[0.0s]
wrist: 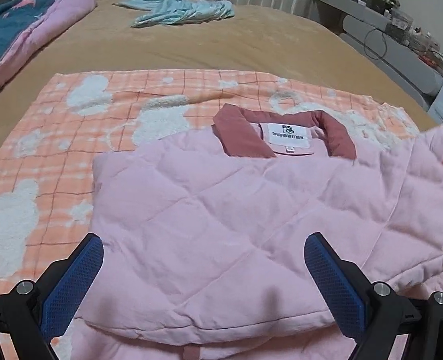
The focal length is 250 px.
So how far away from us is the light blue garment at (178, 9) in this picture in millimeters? About 798 millimeters.
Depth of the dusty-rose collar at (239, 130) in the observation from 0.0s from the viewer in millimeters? About 348 millimeters.
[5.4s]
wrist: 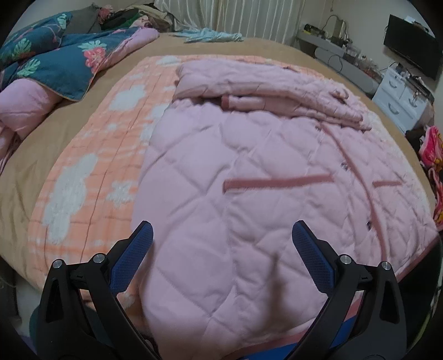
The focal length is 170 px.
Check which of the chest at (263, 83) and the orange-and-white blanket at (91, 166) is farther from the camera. The chest.
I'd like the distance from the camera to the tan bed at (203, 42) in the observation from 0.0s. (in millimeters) About 669 millimeters.
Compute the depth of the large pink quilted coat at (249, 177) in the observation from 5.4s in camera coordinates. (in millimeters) About 176 millimeters.
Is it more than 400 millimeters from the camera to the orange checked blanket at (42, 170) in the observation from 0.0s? No.
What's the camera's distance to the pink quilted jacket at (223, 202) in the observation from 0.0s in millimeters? About 222 millimeters.
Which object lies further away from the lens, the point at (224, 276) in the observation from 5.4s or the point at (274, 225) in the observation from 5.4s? The point at (274, 225) in the observation from 5.4s.
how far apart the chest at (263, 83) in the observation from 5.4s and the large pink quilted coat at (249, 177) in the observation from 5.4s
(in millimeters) About 189 millimeters.
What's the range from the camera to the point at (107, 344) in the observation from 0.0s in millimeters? About 154 millimeters.
